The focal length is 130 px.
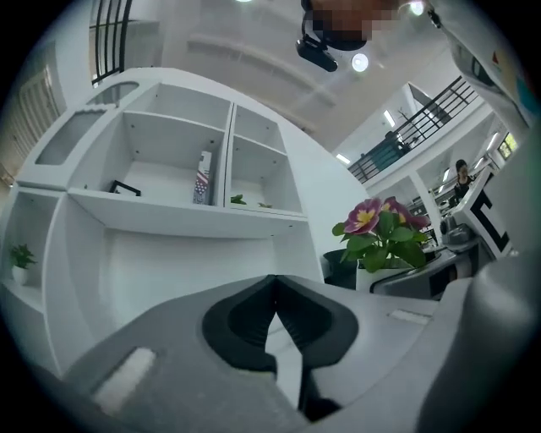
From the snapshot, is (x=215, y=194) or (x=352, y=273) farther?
(x=352, y=273)

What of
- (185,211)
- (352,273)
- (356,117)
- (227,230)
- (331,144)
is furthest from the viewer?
(331,144)

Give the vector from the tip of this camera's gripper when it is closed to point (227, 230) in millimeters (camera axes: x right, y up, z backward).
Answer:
(-155, -2, -307)

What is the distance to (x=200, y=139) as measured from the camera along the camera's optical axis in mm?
399

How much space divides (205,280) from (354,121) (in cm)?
545.8

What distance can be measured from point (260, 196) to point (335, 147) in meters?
4.963

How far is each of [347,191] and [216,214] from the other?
1.561 meters

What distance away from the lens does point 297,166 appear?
101.4 centimetres

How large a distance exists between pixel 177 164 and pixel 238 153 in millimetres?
288

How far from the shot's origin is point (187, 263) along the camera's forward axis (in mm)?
406

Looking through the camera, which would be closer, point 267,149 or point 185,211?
point 185,211

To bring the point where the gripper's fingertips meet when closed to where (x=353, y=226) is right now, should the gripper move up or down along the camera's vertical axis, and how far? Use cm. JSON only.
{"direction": "up", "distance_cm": 3.8}

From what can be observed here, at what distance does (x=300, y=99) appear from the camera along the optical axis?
324.4 cm

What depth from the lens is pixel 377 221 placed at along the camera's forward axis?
11.7cm

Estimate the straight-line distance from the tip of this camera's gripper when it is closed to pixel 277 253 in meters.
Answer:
0.478

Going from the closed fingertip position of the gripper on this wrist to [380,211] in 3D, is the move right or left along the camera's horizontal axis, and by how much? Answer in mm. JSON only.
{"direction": "right", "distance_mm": 121}

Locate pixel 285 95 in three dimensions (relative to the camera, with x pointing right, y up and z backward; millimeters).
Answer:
(435, 3739, -3138)

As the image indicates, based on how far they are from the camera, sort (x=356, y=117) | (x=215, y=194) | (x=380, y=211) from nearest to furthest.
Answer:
(x=380, y=211), (x=215, y=194), (x=356, y=117)

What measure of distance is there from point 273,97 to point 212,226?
467.4 cm

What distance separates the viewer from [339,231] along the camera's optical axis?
16.6 cm

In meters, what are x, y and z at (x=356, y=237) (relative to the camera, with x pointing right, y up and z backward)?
(0.095, -0.026, -0.126)

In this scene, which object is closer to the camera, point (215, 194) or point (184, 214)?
point (184, 214)

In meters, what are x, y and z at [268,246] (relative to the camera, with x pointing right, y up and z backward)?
(-0.015, -0.158, -0.605)

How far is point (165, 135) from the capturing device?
0.341 metres

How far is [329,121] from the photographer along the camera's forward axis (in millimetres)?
3741

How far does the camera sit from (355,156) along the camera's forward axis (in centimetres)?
383.0

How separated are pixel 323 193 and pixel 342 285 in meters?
0.726
